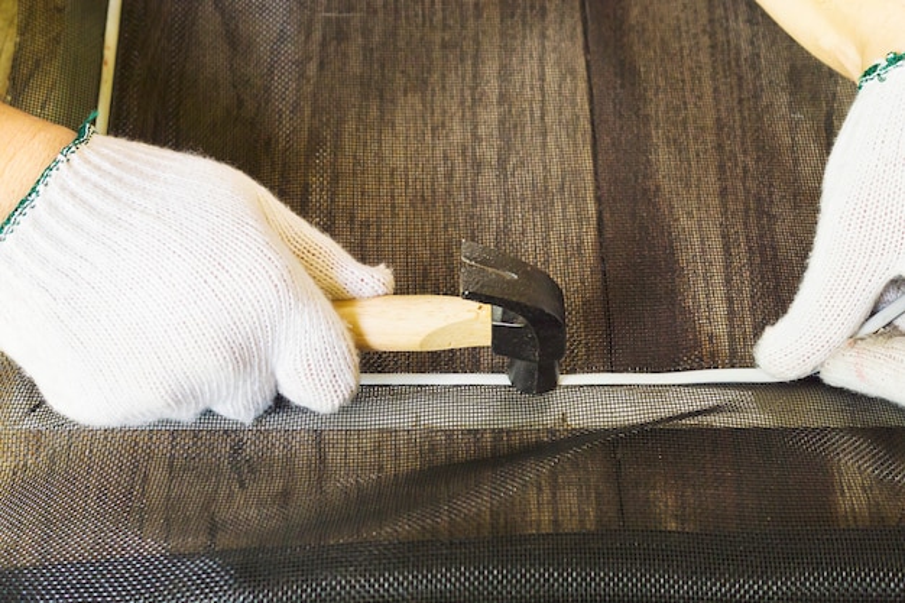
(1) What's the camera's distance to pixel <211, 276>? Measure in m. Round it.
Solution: 0.59 metres
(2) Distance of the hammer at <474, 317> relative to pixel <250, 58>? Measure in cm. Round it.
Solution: 24 centimetres
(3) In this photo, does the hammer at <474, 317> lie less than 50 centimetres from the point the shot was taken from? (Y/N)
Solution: N
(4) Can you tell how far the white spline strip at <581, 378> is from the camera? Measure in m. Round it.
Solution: 0.69 metres
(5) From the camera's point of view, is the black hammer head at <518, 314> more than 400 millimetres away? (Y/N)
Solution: Y
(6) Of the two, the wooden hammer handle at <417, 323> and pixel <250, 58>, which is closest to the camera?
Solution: the wooden hammer handle at <417, 323>
